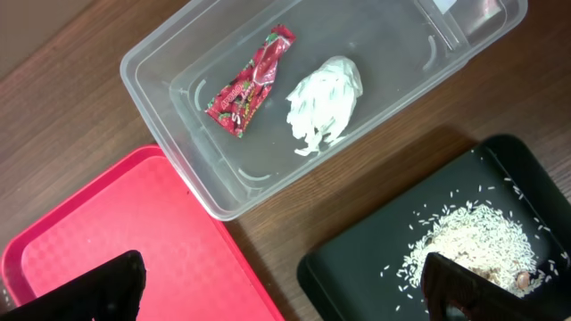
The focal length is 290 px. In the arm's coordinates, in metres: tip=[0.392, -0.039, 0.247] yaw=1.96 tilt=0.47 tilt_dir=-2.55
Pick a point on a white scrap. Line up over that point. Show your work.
White scrap: at (324, 96)
Spot straight below the gripper: (305, 195)
Offset right in the picture ~ 0.022 m
Offset up in the picture ~ 0.111 m
Picture right, in the arm's axes = (cos(yaw), sin(yaw)) = (cos(1.96), sin(1.96)) = (-0.379, 0.925)
Picture up, in the arm's axes = (-sin(yaw), cos(yaw)) = (-0.925, -0.379)
Move = offset right * picture right + offset up * picture up = 0.022 * (-0.379, 0.925) + 0.111 * (-0.925, -0.379) = (-0.111, -0.022) m
Goal = tip + move = (0.392, -0.039) + (-0.111, -0.022) = (0.281, -0.061) m
Distance to move = sqrt((-0.111)**2 + (-0.022)**2) = 0.113 m
Lined up before the move (within 0.02 m)? 0.113 >= 0.02, so no
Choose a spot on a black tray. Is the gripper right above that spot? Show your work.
Black tray: at (351, 294)
Spot straight below the gripper: (305, 195)
Offset right in the picture ~ 0.056 m
Offset up in the picture ~ -0.116 m
Picture right, in the arm's axes = (cos(yaw), sin(yaw)) = (cos(1.96), sin(1.96)) = (-0.379, 0.925)
Picture up, in the arm's axes = (-sin(yaw), cos(yaw)) = (-0.925, -0.379)
Move = offset right * picture right + offset up * picture up = 0.056 * (-0.379, 0.925) + (-0.116) * (-0.925, -0.379) = (0.086, 0.096) m
Goal = tip + move = (0.392, -0.039) + (0.086, 0.096) = (0.478, 0.057) m
Distance to move = sqrt(0.086**2 + 0.096**2) = 0.129 m
Lined up (within 0.02 m)? 0.129 >= 0.02, so no
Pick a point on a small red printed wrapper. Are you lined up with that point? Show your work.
Small red printed wrapper: at (235, 105)
Spot straight below the gripper: (305, 195)
Offset right in the picture ~ -0.083 m
Offset up in the picture ~ 0.106 m
Picture right, in the arm's axes = (cos(yaw), sin(yaw)) = (cos(1.96), sin(1.96)) = (-0.379, 0.925)
Picture up, in the arm's axes = (-sin(yaw), cos(yaw)) = (-0.925, -0.379)
Move = offset right * picture right + offset up * picture up = -0.083 * (-0.379, 0.925) + 0.106 * (-0.925, -0.379) = (-0.067, -0.117) m
Goal = tip + move = (0.392, -0.039) + (-0.067, -0.117) = (0.325, -0.156) m
Distance to move = sqrt((-0.067)**2 + (-0.117)**2) = 0.135 m
Lined up (within 0.02 m)? 0.135 >= 0.02, so no
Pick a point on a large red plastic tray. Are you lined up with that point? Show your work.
Large red plastic tray: at (136, 210)
Spot straight below the gripper: (305, 195)
Offset right in the picture ~ -0.218 m
Offset up in the picture ~ -0.024 m
Picture right, in the arm's axes = (cos(yaw), sin(yaw)) = (cos(1.96), sin(1.96)) = (-0.379, 0.925)
Picture up, in the arm's axes = (-sin(yaw), cos(yaw)) = (-0.925, -0.379)
Move = offset right * picture right + offset up * picture up = -0.218 * (-0.379, 0.925) + (-0.024) * (-0.925, -0.379) = (0.105, -0.193) m
Goal = tip + move = (0.392, -0.039) + (0.105, -0.193) = (0.497, -0.232) m
Distance to move = sqrt(0.105**2 + (-0.193)**2) = 0.220 m
Lined up (within 0.02 m)? 0.220 >= 0.02, so no
